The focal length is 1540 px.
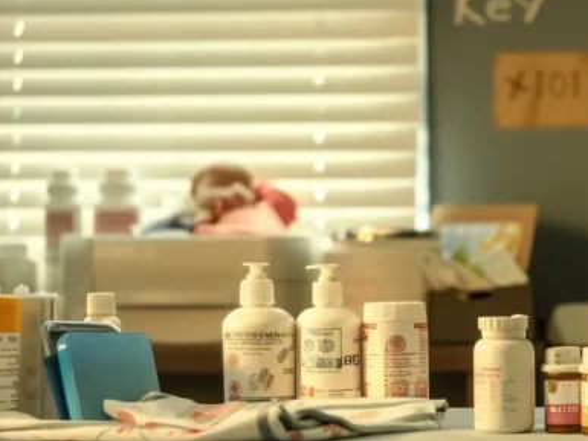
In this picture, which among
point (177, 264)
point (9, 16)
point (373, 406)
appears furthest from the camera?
point (9, 16)

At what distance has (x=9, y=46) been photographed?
132 inches

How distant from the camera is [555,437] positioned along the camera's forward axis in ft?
4.55

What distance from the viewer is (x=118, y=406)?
1502 millimetres

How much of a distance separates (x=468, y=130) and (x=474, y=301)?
1.56ft

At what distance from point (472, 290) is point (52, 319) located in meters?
1.28

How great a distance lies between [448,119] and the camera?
3.11 meters

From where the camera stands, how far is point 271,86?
323cm

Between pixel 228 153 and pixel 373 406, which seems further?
pixel 228 153

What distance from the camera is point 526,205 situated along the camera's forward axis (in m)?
3.04

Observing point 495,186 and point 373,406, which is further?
point 495,186

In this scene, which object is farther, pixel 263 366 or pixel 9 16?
pixel 9 16

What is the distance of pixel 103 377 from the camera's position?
1.56 meters

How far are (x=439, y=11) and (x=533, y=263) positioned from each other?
21.6 inches

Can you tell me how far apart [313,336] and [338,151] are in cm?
170

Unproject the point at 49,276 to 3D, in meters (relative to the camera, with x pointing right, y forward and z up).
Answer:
(-0.49, 3.21, -0.11)

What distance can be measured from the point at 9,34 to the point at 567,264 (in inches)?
50.2

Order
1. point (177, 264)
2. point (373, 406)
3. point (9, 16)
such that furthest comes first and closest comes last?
1. point (9, 16)
2. point (177, 264)
3. point (373, 406)

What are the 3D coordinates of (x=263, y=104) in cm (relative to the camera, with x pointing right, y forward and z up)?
(-6, 323, 24)

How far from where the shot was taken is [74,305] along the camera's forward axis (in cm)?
296

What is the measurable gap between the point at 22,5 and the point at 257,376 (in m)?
1.98

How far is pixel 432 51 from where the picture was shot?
312 cm

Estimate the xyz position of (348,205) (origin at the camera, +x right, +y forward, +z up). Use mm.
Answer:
(113, 3186, 31)
